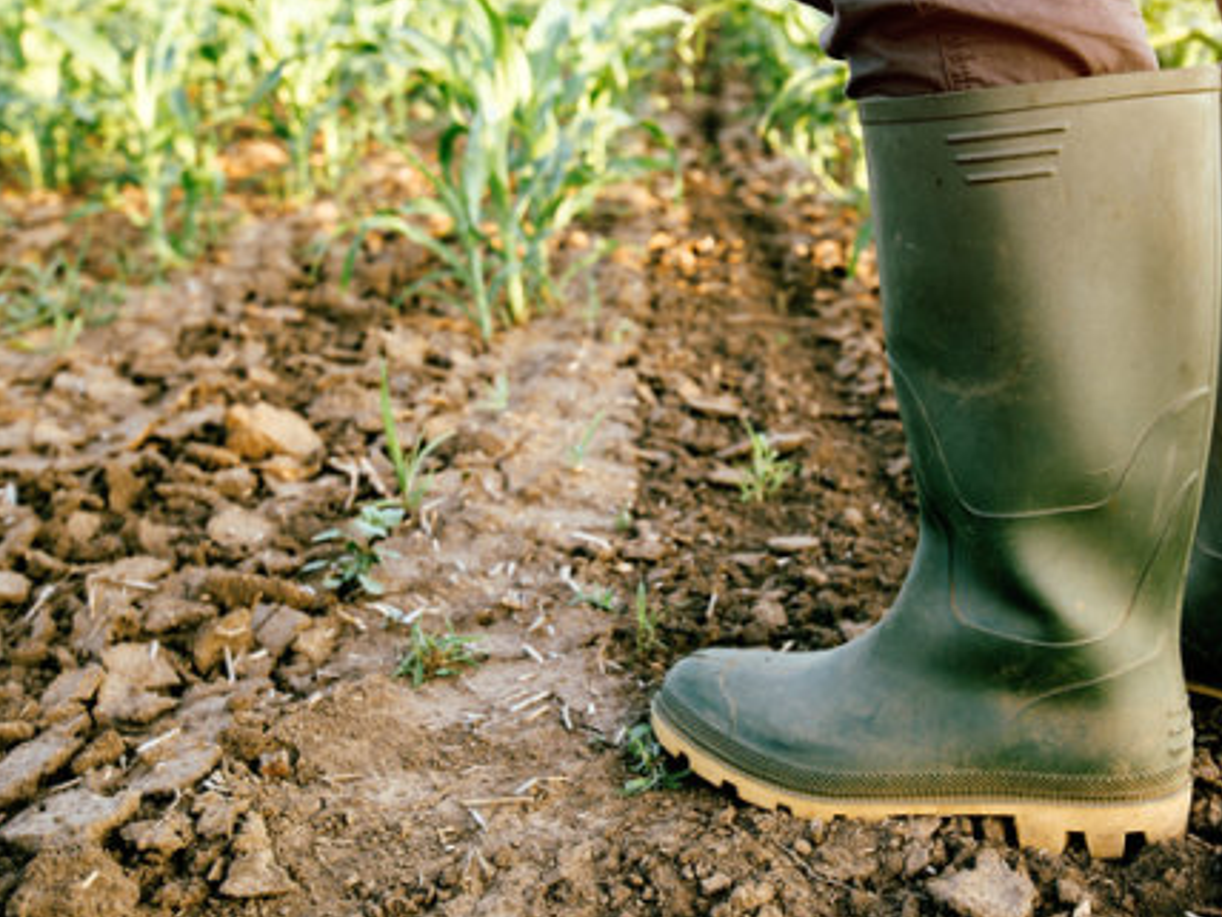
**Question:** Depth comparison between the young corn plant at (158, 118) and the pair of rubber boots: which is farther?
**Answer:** the young corn plant

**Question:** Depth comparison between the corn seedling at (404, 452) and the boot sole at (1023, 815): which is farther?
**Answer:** the corn seedling

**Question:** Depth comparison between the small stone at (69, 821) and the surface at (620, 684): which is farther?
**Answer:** the surface at (620, 684)

